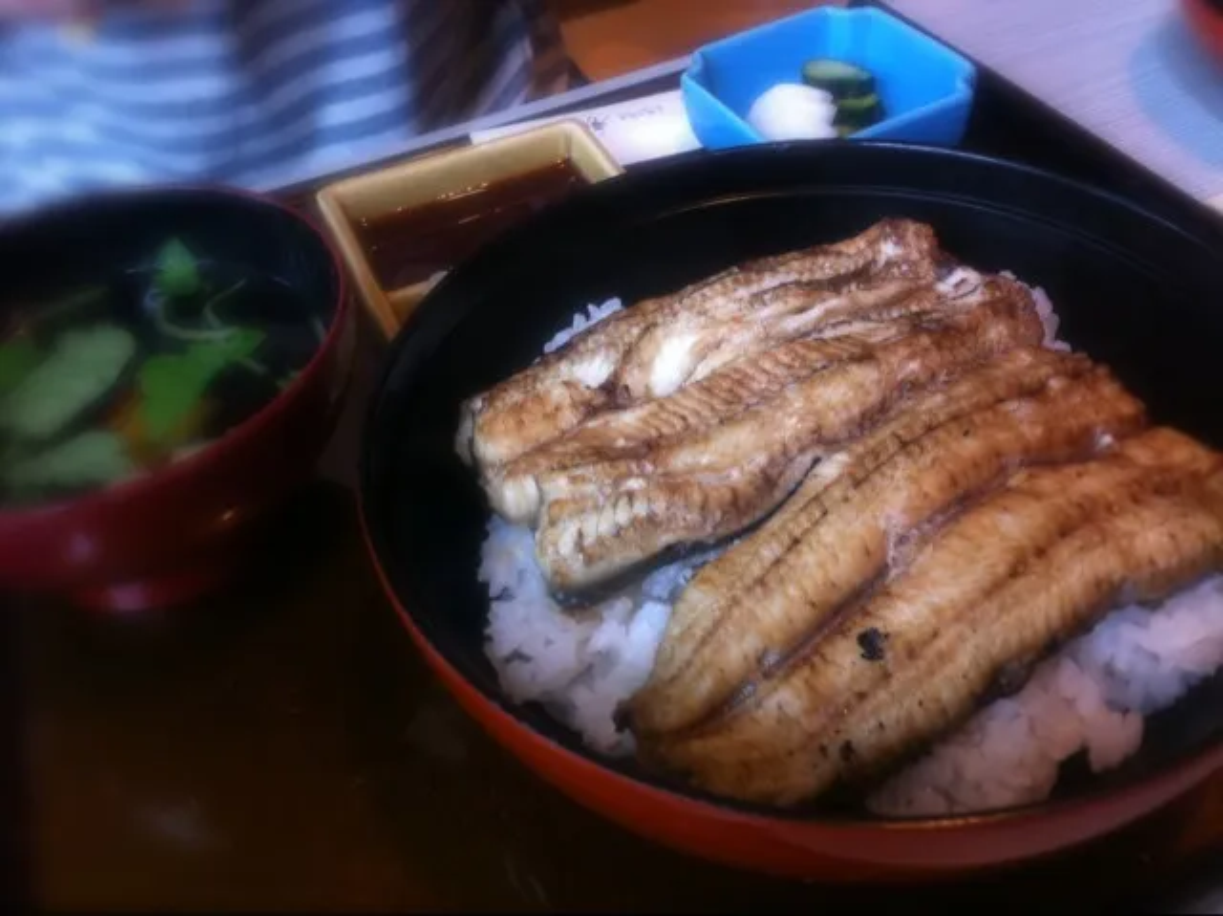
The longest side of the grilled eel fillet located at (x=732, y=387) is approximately 12.5 cm.
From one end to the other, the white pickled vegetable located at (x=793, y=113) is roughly 2.5 cm.
